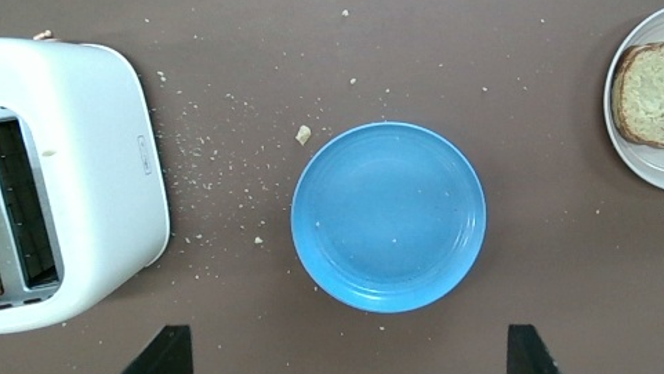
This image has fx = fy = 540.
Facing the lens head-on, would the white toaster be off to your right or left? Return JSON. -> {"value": "right"}
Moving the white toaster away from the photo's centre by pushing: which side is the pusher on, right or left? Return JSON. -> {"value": "right"}
